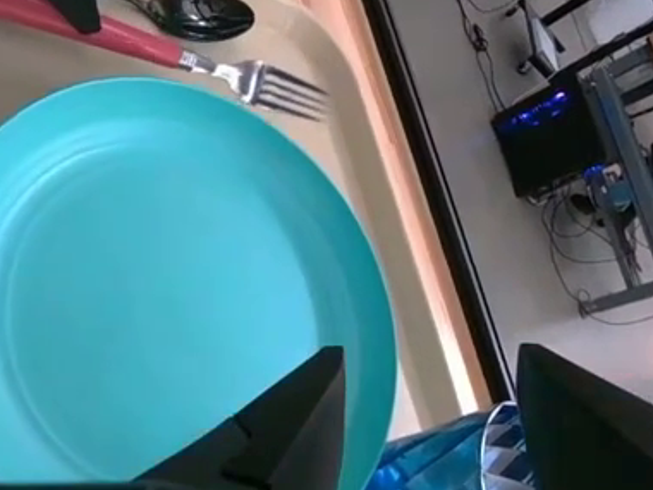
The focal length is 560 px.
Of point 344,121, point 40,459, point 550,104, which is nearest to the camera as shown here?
point 40,459

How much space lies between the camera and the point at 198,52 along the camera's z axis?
37.9cm

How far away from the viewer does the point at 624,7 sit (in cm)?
338.1

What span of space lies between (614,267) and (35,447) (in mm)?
3348

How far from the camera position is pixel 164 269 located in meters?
0.30

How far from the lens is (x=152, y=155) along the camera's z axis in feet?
1.05

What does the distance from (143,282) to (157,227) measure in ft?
0.11

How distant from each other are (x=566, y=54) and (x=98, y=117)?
12.690 feet

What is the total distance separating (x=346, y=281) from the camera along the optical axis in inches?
14.86

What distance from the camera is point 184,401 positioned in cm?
28.1

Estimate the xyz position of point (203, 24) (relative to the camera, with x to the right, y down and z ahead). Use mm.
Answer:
(-74, -135, 360)

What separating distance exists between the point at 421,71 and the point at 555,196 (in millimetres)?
1085

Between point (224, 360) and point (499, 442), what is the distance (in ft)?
0.49

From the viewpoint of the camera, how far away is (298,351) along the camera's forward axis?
0.34 metres

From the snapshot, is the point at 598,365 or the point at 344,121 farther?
the point at 598,365

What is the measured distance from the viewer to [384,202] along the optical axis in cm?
45.2

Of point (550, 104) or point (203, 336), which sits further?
point (550, 104)

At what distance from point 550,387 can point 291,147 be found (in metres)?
0.30

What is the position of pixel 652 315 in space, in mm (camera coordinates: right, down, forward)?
(2129, 459, 3420)

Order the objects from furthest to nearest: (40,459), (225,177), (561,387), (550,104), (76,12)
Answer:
(550,104) → (225,177) → (76,12) → (40,459) → (561,387)

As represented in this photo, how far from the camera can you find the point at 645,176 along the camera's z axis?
90.56 inches

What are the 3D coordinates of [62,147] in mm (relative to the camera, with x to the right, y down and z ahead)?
(-125, -46, 284)

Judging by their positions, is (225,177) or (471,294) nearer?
(225,177)
